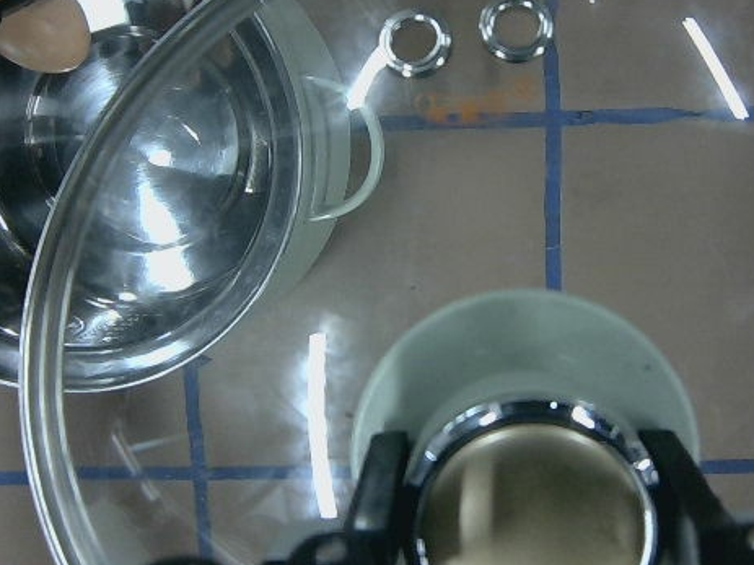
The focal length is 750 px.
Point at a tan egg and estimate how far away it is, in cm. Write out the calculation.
Pixel: (44, 36)
Edges: (8, 58), (85, 19)
Size in pixels = sqrt((85 - 8)**2 + (58 - 19)**2) = 86 px
Actual size ~ 3.4 cm
Depth = focal length * actual size / size in pixels = 750 * 3.4 / 86 = 29.7 cm
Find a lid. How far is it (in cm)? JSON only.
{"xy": [637, 119], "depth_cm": 47.9}
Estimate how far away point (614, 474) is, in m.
0.129
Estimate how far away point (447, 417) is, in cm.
14.2
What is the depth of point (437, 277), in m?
0.496
